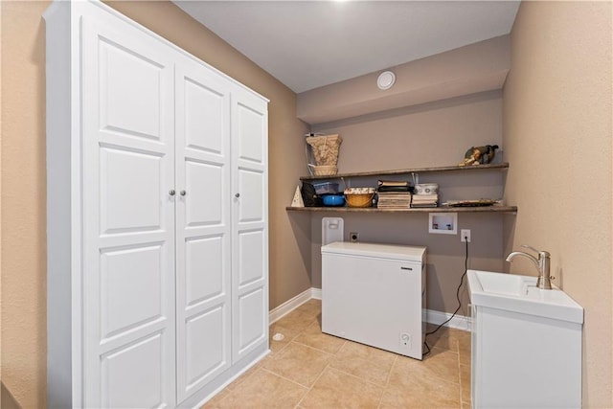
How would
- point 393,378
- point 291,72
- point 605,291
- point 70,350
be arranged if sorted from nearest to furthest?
1. point 605,291
2. point 70,350
3. point 393,378
4. point 291,72

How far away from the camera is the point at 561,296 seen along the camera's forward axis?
984mm

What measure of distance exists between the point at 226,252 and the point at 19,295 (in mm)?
897

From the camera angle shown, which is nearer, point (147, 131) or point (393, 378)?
point (147, 131)

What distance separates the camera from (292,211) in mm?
2766

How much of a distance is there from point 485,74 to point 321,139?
1.53 metres

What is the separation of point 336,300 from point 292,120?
6.34 ft

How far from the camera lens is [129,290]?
1.13 meters

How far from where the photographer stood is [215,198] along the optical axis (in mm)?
1557

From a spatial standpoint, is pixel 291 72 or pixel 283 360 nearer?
pixel 283 360

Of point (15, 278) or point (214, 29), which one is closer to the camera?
point (15, 278)

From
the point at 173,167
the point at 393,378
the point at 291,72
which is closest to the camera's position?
the point at 173,167

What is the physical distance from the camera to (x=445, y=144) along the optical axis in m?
2.38

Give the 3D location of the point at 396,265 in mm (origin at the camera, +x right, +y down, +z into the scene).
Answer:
(689, 472, 1922)

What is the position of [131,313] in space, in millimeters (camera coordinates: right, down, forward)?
(-795, 497, 1136)

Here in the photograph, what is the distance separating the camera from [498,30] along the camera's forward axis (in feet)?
6.05

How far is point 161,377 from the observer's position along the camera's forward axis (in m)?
1.26

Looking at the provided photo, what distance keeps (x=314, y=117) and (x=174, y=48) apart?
173cm

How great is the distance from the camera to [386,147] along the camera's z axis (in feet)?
8.76

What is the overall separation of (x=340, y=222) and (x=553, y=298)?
2019 millimetres

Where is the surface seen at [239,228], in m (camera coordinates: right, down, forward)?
(-0.46, 0.17, 1.73)

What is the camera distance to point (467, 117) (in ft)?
7.52

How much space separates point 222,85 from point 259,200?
0.81m
